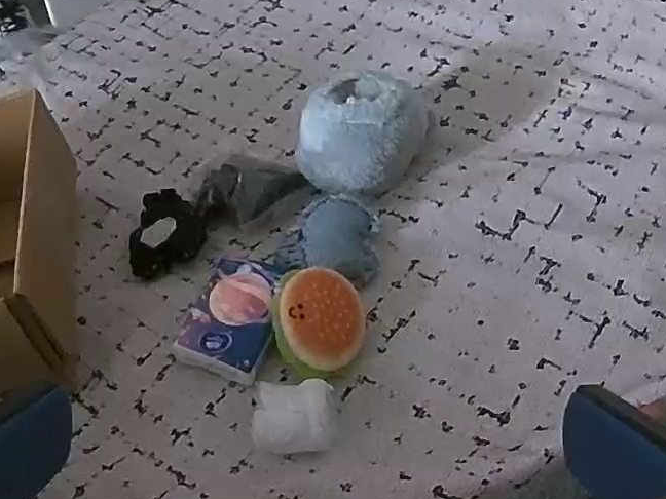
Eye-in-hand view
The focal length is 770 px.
[request] Return the name of the smaller real object: the watermelon plush located at (321,317) or the white wad.
[reply] white wad
[request] For the watermelon plush located at (321,317) to end up at the black scrunchie, does it shift right or left?
[reply] left
[request] For a robot that picked up the black scrunchie, which way would it carry it to reach the blue plush located at (359,133), left or right in the frame?
[reply] right
[request] right or left: where does the blue plush located at (359,133) have to go to get to the tissue pack?
[reply] left
[request] Up or down: where is the blue plush located at (359,133) in the image relative to the black scrunchie?
[reply] up
